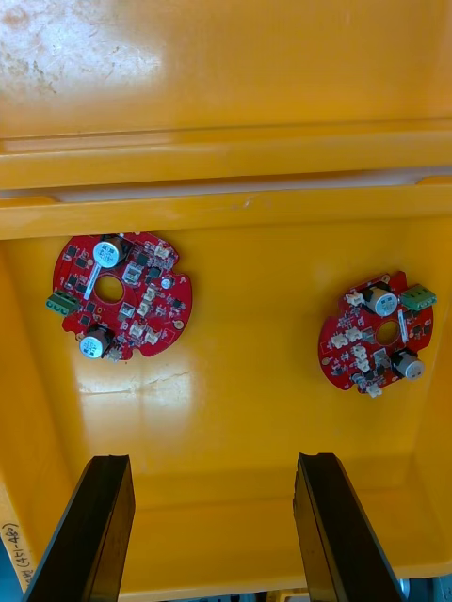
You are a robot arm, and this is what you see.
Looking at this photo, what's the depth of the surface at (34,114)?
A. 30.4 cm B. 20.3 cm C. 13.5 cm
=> B
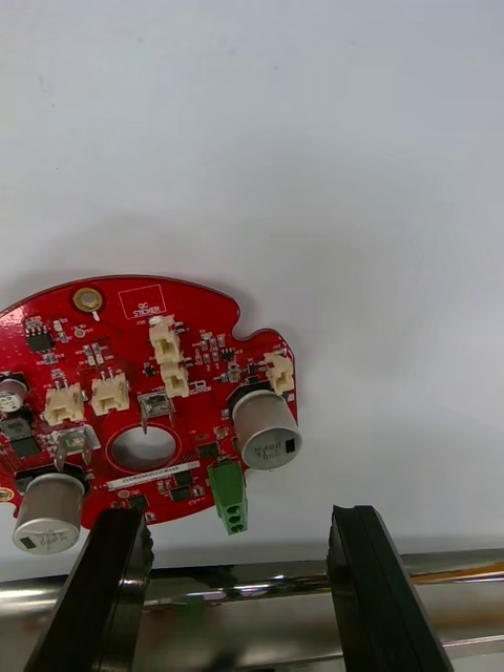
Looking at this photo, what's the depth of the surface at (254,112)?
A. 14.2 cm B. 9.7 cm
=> B
